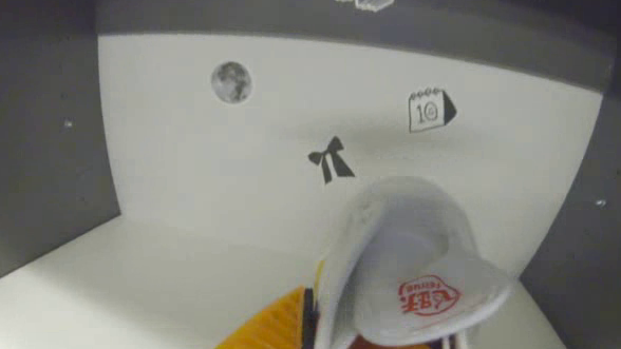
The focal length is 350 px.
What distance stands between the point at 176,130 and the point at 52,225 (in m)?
0.17

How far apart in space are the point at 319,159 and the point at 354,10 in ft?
0.47

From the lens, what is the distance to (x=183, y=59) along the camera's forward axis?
0.27 metres

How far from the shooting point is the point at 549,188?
0.26 m

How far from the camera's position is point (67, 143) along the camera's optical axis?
0.27 m

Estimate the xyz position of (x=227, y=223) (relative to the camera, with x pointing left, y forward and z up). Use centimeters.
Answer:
(8.7, 34.5, -5.9)

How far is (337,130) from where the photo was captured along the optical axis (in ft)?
0.90

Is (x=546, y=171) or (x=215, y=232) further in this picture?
(x=215, y=232)

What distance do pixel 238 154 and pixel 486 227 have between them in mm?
248

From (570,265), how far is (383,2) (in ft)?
0.99

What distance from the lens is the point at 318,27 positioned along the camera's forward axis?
0.24 metres

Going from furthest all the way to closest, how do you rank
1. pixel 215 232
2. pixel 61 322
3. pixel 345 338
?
pixel 215 232 > pixel 61 322 > pixel 345 338

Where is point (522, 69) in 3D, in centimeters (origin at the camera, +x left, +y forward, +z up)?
(-16.8, 21.8, 9.3)

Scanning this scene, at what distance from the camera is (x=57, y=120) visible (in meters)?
0.25

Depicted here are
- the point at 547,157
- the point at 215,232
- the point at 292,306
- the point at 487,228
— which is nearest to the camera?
the point at 292,306

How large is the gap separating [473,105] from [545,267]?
0.669 ft

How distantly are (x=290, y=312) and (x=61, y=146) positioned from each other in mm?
283

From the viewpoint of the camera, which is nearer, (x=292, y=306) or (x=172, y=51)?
(x=292, y=306)

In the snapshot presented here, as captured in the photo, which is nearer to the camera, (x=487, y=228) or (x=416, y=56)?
(x=416, y=56)

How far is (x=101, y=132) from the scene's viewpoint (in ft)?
1.05

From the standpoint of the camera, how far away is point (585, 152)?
9.25 inches

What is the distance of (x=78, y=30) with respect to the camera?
0.24 meters

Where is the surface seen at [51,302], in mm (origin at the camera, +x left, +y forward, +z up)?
(216, 200, -124)
